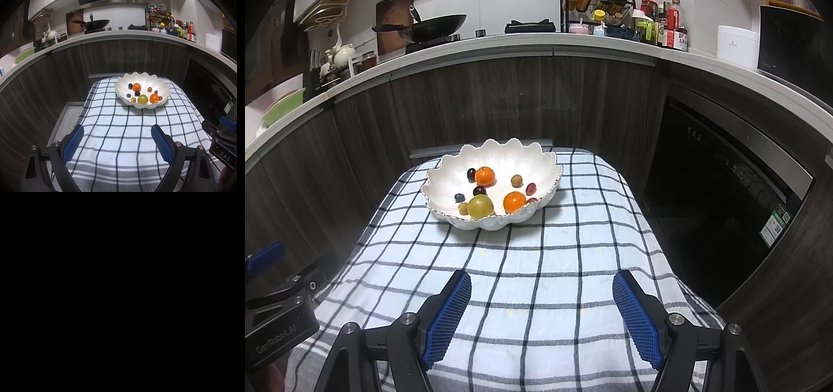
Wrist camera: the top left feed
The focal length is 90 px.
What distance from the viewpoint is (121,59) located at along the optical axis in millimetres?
719

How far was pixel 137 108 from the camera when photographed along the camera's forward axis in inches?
15.98

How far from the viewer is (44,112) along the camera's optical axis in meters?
0.633

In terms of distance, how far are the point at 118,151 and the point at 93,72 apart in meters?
0.727

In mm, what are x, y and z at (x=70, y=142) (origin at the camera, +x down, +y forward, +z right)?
(39, 71, -44)

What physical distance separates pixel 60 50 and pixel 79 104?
0.707m

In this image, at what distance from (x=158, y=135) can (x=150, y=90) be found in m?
0.422

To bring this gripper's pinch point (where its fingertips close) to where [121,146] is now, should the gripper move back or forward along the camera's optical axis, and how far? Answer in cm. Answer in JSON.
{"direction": "forward", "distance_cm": 14.6}

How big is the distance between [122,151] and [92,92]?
1.195 feet

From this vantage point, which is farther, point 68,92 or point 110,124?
point 68,92

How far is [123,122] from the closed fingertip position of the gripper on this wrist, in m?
0.233

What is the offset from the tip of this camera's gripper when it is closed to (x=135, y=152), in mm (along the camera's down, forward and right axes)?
(132, 124, 59)

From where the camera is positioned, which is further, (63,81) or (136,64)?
(63,81)

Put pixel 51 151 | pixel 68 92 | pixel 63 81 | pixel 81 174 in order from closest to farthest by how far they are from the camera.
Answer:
pixel 51 151 → pixel 81 174 → pixel 63 81 → pixel 68 92

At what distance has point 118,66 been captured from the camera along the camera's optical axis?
76.3cm

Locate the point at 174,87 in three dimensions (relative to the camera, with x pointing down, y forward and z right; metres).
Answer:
(-0.083, 0.504, 0.372)

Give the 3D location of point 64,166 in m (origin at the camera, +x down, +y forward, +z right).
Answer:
(0.047, 0.045, -0.038)

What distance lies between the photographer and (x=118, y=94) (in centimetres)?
39.6

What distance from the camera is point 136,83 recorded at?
49.1cm

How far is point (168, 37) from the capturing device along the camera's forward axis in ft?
1.708

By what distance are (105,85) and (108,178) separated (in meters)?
0.495

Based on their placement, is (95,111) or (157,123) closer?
(157,123)

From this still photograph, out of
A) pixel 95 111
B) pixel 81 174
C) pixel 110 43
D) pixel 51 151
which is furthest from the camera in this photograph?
pixel 110 43

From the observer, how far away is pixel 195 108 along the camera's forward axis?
1.167 feet

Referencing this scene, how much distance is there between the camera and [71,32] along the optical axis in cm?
89.9

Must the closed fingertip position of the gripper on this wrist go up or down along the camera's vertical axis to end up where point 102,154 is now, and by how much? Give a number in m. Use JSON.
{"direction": "down", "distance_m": 0.140}

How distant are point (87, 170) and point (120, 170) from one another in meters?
0.096
